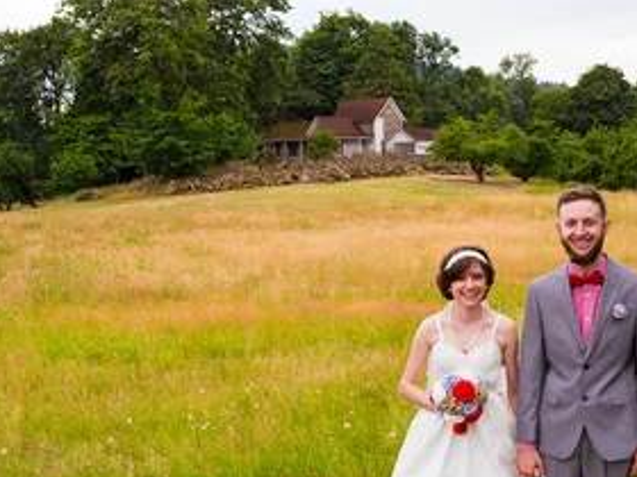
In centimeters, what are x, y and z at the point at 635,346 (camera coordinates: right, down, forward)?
(151, 51, 343)

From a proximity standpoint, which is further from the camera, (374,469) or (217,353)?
(217,353)

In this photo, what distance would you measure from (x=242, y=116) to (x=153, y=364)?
52667 millimetres

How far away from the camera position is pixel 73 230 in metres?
27.9

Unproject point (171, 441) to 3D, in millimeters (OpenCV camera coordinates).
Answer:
(-1398, 1951, 7031)

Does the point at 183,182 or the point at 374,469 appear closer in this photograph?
the point at 374,469

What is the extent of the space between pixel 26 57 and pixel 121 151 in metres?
18.6

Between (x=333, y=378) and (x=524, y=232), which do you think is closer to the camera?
(x=333, y=378)

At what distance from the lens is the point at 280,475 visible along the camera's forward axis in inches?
244

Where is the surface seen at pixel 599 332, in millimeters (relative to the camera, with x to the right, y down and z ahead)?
(1314, 442, 3388)

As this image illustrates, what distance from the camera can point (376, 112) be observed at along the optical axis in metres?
77.8

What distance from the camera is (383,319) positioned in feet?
38.2

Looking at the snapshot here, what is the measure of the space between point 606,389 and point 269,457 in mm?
3715

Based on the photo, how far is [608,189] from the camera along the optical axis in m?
49.3

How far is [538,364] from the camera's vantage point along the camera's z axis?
3548 millimetres

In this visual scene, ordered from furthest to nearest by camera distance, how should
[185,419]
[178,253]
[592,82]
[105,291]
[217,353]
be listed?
[592,82], [178,253], [105,291], [217,353], [185,419]

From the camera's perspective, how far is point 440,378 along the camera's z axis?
390cm

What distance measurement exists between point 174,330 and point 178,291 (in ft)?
12.5

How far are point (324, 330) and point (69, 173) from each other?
50.1 m

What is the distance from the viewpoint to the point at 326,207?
36.4 meters

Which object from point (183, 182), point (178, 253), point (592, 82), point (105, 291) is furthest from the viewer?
point (592, 82)

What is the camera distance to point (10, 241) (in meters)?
23.9

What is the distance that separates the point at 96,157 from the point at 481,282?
5683 centimetres
